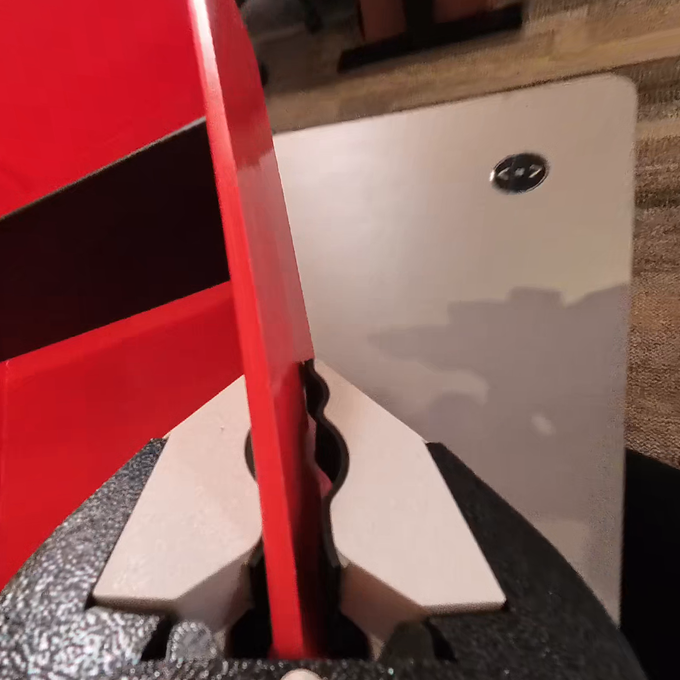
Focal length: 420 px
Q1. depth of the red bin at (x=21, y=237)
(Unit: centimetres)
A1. 14.8 centimeters

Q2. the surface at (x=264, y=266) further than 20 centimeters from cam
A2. no

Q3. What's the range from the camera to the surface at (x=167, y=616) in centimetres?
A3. 5.4 centimeters

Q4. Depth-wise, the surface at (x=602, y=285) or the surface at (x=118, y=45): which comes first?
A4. the surface at (x=118, y=45)

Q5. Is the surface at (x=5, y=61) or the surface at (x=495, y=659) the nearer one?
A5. the surface at (x=495, y=659)

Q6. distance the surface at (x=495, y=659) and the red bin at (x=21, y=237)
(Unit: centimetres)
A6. 18.3 centimeters

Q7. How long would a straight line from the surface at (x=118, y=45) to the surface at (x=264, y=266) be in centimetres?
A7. 19.5 centimeters

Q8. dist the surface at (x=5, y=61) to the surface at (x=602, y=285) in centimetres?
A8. 33.9 centimeters

